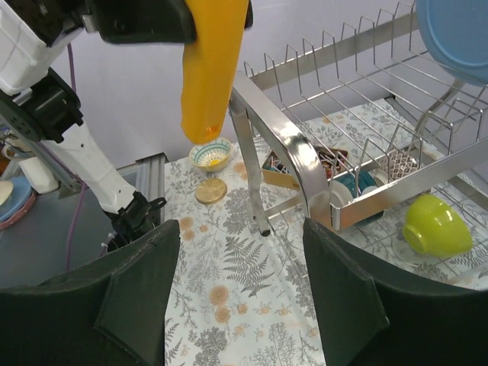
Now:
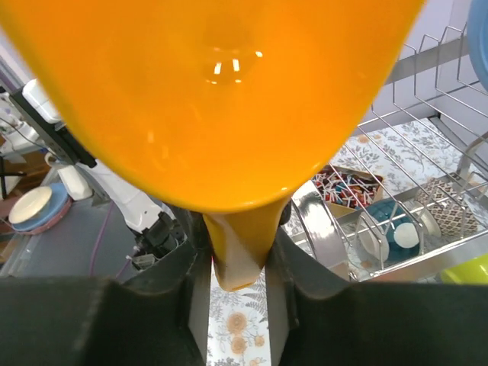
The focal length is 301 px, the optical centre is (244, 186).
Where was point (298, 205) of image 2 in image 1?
[286, 144]
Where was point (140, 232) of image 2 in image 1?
[116, 212]
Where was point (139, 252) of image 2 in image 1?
[114, 238]
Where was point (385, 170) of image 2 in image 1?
[349, 146]
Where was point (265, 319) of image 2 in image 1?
[246, 289]
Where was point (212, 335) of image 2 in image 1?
[196, 309]
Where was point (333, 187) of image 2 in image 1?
hidden
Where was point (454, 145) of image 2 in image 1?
[408, 121]
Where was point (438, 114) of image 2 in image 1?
[393, 95]
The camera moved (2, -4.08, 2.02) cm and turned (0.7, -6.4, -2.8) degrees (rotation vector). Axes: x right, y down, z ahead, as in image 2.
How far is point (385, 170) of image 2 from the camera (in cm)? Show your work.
Same point in image 1: (349, 146)
Lens distortion: small
With the camera's turn undone = (349, 146) rotated by (-0.7, 6.4, 2.8) degrees = (390, 154)
Parallax in y = 154 - 170 = -16 px
Pixels from centre = 154 - 186 = -32 px
Depth = (focal length * move down - pixels from centre * move ahead) / parallax = (301 * (-4.08) - (-32) * 2.02) / (-16) = (-1228.08 - (-64.64)) / (-16) = -1163.44 / (-16) = 72.7 cm
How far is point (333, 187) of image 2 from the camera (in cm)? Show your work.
Same point in image 1: hidden, so can't triangulate
Depth by eye ≈ 72.2 cm
